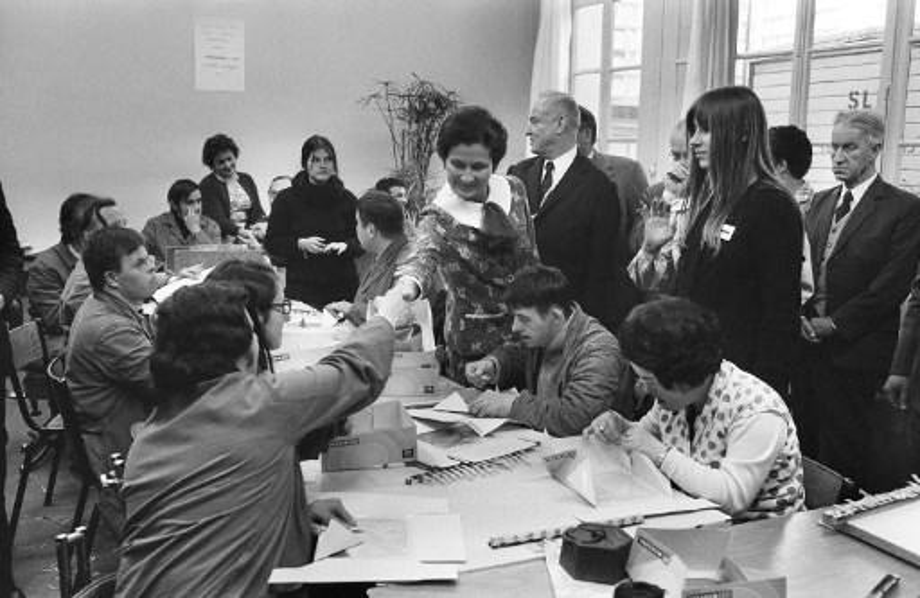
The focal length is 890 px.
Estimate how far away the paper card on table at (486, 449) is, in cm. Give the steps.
Opposite edges: (451, 457), (532, 441)
Actual size: about 21.4 cm
Size in the image = sqrt((532 - 451)^2 + (457 - 441)^2) = 83 px
Distance from the camera = focal length * actual size / size in the image = 890 * 21.4 / 83 = 229.5 cm
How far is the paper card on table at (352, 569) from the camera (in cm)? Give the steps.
Opposite edges: (272, 573), (459, 570)
Actual size: about 33.2 cm
Size in the image = sqrt((459 - 272)^2 + (573 - 570)^2) = 187 px
Distance from the camera = focal length * actual size / size in the image = 890 * 33.2 / 187 = 158.0 cm
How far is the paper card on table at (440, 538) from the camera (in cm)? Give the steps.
Opposite edges: (406, 538), (464, 538)
Actual size: about 11.2 cm
Size in the image = 464 - 406 = 58 px
Distance from the camera = focal length * actual size / size in the image = 890 * 11.2 / 58 = 171.9 cm
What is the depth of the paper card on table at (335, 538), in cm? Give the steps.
Opposite edges: (314, 553), (362, 533)
Actual size: about 10.1 cm
Size in the image = sqrt((362 - 314)^2 + (553 - 533)^2) = 52 px
Distance from the camera = focal length * actual size / size in the image = 890 * 10.1 / 52 = 172.9 cm
